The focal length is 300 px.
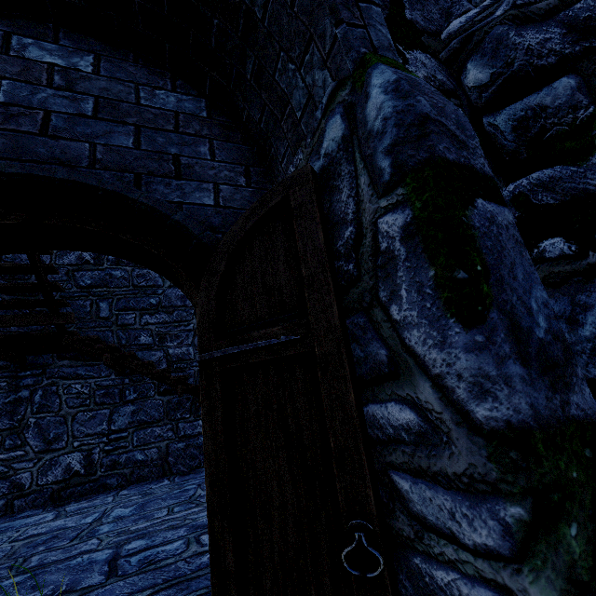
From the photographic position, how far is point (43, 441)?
654cm

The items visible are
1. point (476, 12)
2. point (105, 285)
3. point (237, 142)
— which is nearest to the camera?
point (476, 12)

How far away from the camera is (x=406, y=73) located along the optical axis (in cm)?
125

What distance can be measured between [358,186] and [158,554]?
14.8 feet

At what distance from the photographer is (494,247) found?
931mm

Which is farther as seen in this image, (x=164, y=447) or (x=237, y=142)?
(x=164, y=447)

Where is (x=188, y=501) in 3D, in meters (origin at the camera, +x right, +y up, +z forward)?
(-1.89, -3.51, 5.14)

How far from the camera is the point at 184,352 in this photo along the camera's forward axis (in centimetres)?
816

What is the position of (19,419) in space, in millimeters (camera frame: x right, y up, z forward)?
(-6095, -2656, 6512)

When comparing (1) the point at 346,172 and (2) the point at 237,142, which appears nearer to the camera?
(1) the point at 346,172

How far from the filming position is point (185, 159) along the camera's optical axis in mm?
2016

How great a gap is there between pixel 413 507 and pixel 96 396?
8227 millimetres

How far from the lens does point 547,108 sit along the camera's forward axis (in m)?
1.39

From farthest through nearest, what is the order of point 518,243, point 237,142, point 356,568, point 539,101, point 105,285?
point 105,285 → point 237,142 → point 539,101 → point 356,568 → point 518,243

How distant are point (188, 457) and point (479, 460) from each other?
322 inches

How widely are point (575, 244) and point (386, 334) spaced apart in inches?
36.0

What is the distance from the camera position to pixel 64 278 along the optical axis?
7.66 m

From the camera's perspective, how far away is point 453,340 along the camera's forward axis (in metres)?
0.87

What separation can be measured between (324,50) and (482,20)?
0.92 metres

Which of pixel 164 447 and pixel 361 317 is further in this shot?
pixel 164 447

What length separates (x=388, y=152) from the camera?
1084 mm

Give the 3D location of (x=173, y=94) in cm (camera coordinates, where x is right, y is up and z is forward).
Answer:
(-90, 147, 215)

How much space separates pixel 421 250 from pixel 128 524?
5.86 metres
